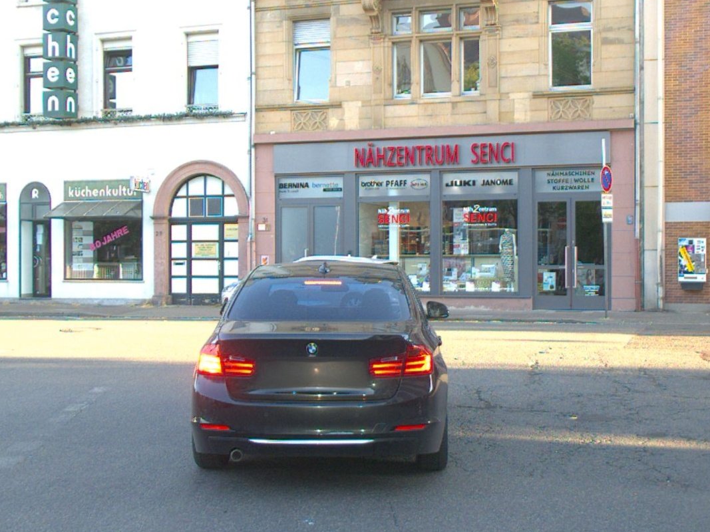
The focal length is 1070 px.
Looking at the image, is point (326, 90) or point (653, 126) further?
point (326, 90)

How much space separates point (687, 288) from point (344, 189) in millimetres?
9455

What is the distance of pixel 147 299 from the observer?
104 feet

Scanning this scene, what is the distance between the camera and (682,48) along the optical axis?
26.4 meters

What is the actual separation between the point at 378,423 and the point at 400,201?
22.8m

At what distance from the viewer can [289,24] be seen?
30079 millimetres

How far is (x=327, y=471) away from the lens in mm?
7376

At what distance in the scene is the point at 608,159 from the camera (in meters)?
26.9

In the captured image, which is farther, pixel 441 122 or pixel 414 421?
pixel 441 122

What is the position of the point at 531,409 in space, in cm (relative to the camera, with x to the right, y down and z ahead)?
(165, 129, 1003)

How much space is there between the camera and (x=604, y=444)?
845 centimetres

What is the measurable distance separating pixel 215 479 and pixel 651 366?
771 cm

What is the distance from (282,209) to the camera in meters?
30.2

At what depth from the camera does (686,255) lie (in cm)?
2608

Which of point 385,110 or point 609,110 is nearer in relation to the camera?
point 609,110

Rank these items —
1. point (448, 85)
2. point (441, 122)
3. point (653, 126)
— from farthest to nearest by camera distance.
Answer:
point (448, 85), point (441, 122), point (653, 126)

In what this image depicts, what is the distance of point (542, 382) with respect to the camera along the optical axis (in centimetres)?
1187

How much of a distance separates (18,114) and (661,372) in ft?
83.4

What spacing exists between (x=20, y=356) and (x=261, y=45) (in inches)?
627

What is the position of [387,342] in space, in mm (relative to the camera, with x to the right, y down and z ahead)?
(207, 461, 6762)

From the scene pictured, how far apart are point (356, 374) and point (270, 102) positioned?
2419 centimetres

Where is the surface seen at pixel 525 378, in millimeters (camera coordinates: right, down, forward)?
(1950, 1228, 12263)

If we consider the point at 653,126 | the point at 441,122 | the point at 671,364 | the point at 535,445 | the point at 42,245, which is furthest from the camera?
the point at 42,245
